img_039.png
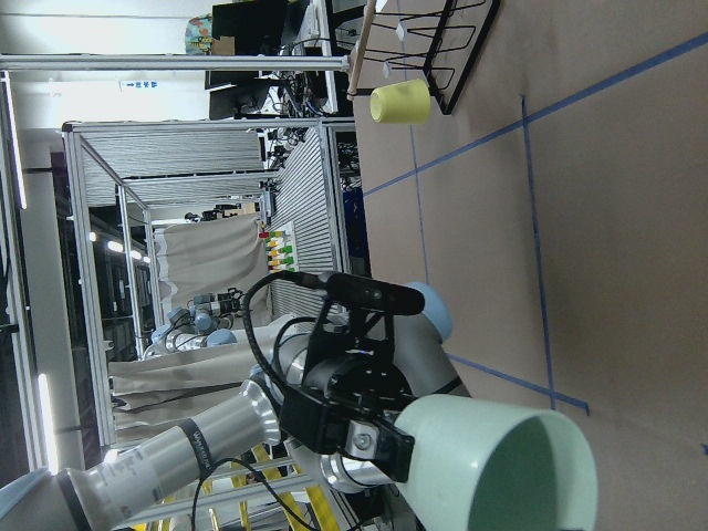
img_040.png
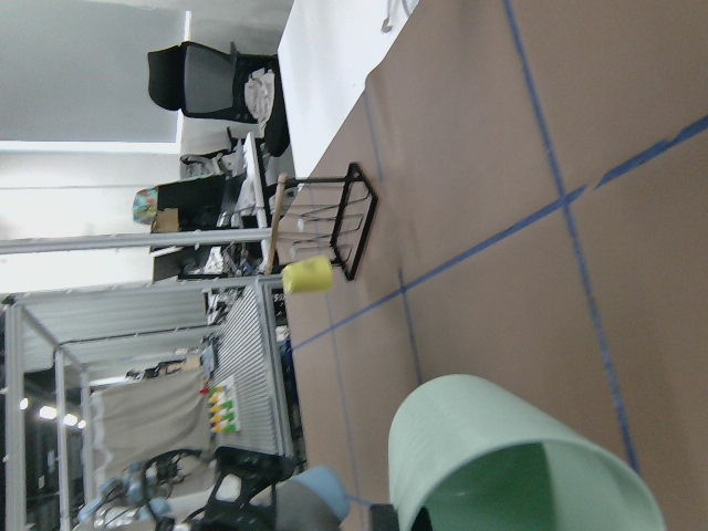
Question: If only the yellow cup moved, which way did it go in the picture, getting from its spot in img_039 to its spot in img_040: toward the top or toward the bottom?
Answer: toward the bottom

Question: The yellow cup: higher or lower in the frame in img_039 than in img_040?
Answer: higher

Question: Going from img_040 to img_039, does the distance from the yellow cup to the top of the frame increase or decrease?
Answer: decrease

